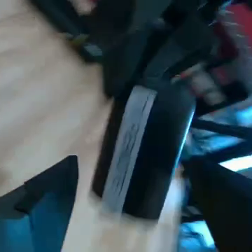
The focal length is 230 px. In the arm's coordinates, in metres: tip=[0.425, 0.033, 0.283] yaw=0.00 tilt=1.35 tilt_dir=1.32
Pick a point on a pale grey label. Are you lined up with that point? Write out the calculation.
Pale grey label: at (129, 146)
Going straight down, the gripper lands at: (115, 179)
Gap right in the picture ≈ -0.003 m
Gap up in the picture ≈ 0.013 m
Picture right, in the arm's axes = (cos(yaw), sin(yaw)) = (cos(0.00), sin(0.00)) = (1.000, 0.000)
Picture up, in the arm's axes = (-sin(yaw), cos(yaw)) = (0.000, 1.000)
Move = gap right · picture right + gap up · picture up = -0.003 · (1.000, 0.000) + 0.013 · (0.000, 1.000) = (-0.003, 0.013) m
New position = tip + move = (0.425, 0.033) + (-0.003, 0.013) = (0.422, 0.046) m
Distance to move = √((-0.003)² + 0.013²) = 0.013 m
Lined up (within 0.02 m)? 0.013 < 0.02, so yes
